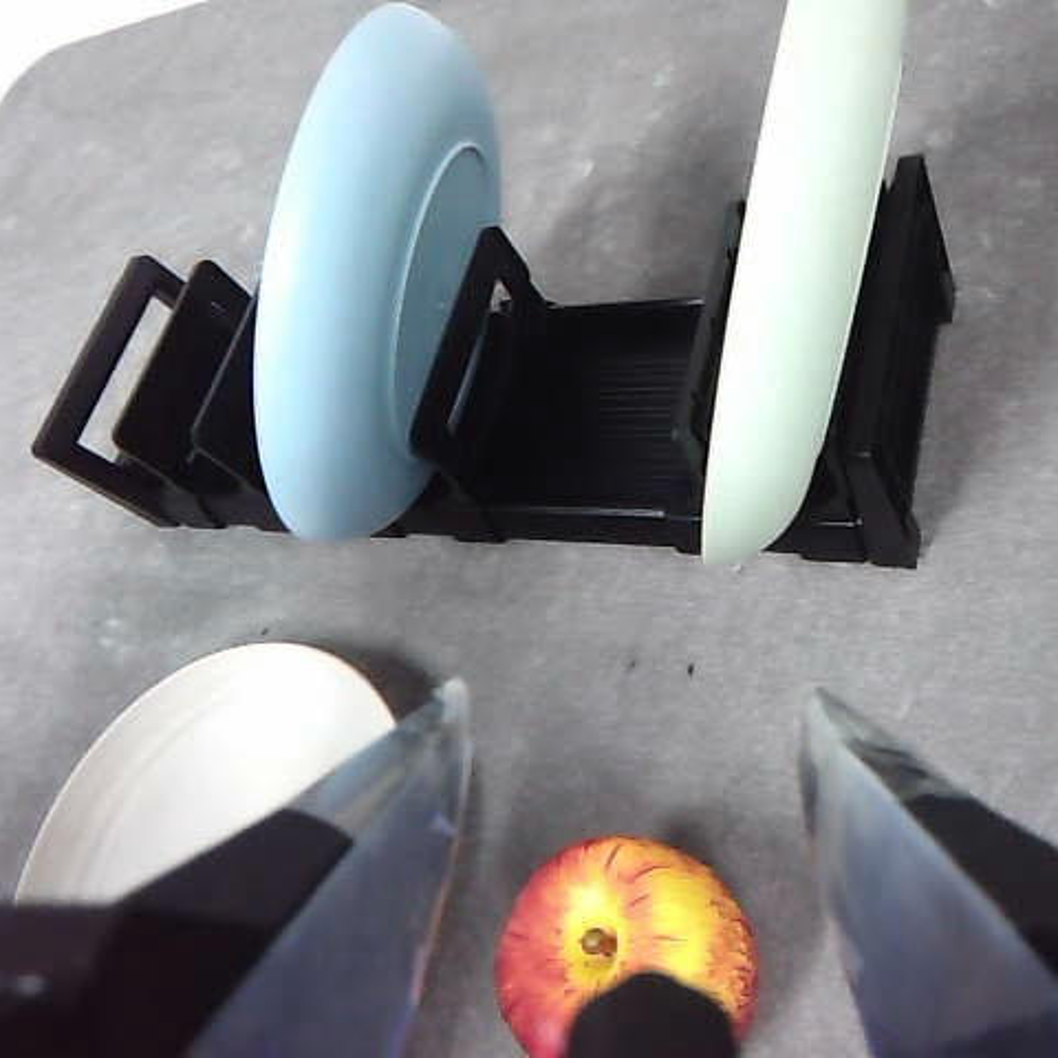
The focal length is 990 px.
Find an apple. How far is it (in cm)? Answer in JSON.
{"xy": [622, 942], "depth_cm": 27.6}
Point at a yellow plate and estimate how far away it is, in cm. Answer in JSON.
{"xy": [201, 759], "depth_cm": 43.9}
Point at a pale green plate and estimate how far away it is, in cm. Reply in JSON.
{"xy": [805, 263], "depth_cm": 22.2}
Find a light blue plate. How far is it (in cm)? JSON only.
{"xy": [366, 298], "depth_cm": 30.1}
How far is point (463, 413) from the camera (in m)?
0.420
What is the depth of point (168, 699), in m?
0.437
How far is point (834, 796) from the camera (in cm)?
11.1
